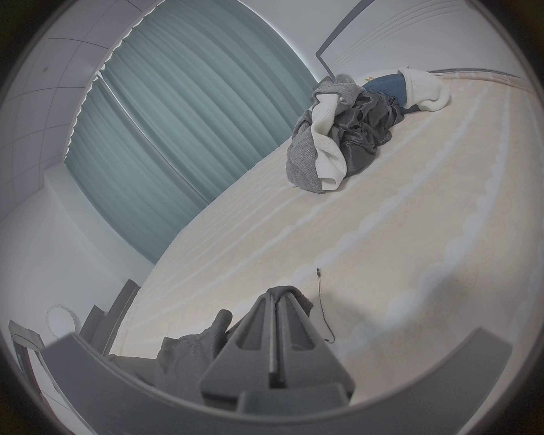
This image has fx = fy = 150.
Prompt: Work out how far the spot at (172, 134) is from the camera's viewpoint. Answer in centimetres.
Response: About 123.1 cm.

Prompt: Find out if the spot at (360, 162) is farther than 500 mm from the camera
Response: Nope.

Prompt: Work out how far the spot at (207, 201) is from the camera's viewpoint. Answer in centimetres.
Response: About 162.7 cm.

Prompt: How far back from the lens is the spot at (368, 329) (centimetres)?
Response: About 7.2 cm.

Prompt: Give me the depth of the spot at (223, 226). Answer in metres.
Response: About 0.434 m.

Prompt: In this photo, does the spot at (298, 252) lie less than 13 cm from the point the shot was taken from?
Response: Nope.

